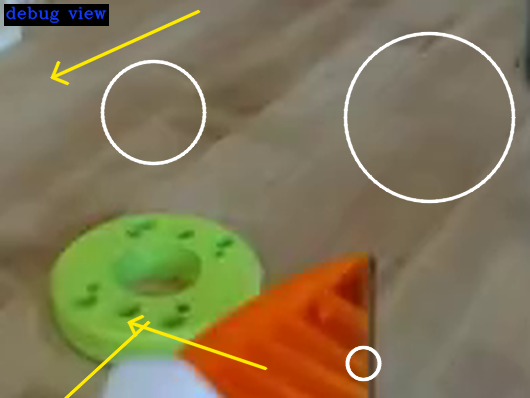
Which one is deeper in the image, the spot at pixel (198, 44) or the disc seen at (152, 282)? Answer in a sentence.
As for the disc seen at (152, 282) and the spot at pixel (198, 44), the farther away is the spot at pixel (198, 44).
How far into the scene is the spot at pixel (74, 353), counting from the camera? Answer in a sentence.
The depth of the spot at pixel (74, 353) is 42.3 centimetres.
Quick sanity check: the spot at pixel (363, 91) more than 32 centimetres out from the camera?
yes
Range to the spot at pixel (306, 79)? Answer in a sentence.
The camera depth at the spot at pixel (306, 79) is 63.9 centimetres.
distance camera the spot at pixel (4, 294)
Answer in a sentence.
The z-distance from the camera to the spot at pixel (4, 294) is 45.6 centimetres.
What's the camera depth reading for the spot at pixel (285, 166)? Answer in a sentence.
From where the picture was taken, the spot at pixel (285, 166) is about 55.3 centimetres away.
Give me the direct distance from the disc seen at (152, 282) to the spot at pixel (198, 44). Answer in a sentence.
A straight line from the disc seen at (152, 282) to the spot at pixel (198, 44) would be 26.9 centimetres long.
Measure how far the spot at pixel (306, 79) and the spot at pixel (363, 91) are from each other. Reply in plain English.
Straight-line distance, the spot at pixel (306, 79) to the spot at pixel (363, 91): 3.8 centimetres.
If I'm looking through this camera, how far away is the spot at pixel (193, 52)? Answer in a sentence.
Relative to the camera, the spot at pixel (193, 52) sits at a depth of 66.7 centimetres.
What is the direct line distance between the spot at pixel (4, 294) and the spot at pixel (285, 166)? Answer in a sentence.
Measured in 3D, the distance from the spot at pixel (4, 294) to the spot at pixel (285, 166) is 17.2 centimetres.
